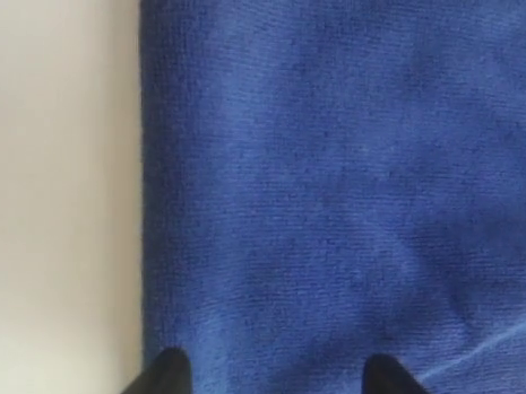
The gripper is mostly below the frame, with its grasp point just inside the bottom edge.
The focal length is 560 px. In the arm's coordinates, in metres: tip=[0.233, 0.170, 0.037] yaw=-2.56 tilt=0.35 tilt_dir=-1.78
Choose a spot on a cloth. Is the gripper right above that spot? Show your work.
Cloth: at (370, 203)
Going straight down, the gripper lands at: (250, 359)
Offset right in the image ≈ 0.031 m
Offset up in the image ≈ 0.040 m
Image right, in the arm's axes = (cos(yaw), sin(yaw)) = (cos(-2.56), sin(-2.56)) = (-0.836, -0.549)
Image up, in the arm's axes = (-sin(yaw), cos(yaw)) = (0.549, -0.836)
Move = offset right × image right + offset up × image up = 0.031 × (-0.836, -0.549) + 0.040 × (0.549, -0.836) = (-0.004, -0.050) m
Goal = tip + move = (0.233, 0.170) + (-0.004, -0.050) = (0.229, 0.120) m
Distance to move = √((-0.004)² + (-0.050)²) = 0.050 m
Lined up (within 0.02 m)? 0.050 ≥ 0.02, so no
